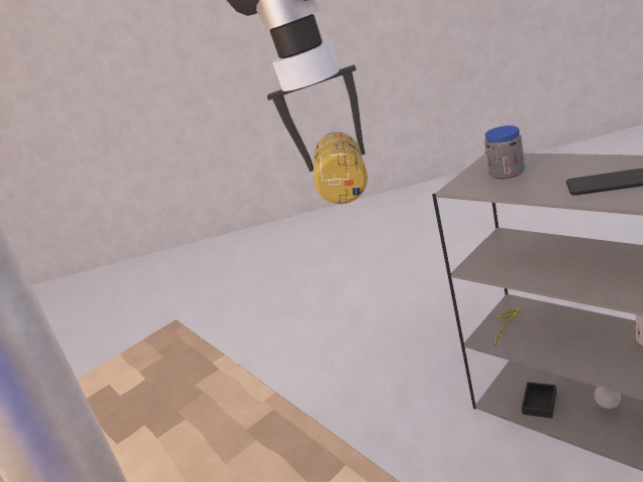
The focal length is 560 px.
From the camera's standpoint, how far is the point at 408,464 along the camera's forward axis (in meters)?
1.58

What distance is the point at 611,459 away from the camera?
1430 mm

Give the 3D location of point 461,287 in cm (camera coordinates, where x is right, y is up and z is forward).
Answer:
(57.6, -19.2, 228.5)

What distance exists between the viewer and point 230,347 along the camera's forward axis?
2340 millimetres

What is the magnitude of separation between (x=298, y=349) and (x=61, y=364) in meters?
1.81

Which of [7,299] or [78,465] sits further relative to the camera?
[78,465]

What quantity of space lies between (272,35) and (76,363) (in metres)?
2.27

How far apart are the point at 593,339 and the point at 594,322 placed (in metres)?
0.07

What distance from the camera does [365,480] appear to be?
27.99 inches

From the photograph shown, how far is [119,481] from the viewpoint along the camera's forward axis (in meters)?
0.47

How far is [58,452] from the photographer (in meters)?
0.42

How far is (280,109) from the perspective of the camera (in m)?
0.78

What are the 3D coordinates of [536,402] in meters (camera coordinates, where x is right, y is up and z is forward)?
(0.634, -0.477, 1.644)

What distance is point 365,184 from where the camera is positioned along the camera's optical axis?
77.3 centimetres

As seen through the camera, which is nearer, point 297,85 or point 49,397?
point 49,397

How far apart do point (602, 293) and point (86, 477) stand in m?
1.16

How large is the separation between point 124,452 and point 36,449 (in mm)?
508

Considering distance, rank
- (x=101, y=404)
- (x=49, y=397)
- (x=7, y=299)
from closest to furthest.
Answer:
(x=7, y=299), (x=49, y=397), (x=101, y=404)

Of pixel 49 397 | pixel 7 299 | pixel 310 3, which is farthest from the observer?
pixel 310 3

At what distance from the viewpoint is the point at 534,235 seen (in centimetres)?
155.4

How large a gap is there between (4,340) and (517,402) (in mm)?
1569

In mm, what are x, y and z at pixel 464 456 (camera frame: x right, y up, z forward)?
(400, -603, 1556)

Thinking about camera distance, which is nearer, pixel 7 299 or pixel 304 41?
pixel 7 299
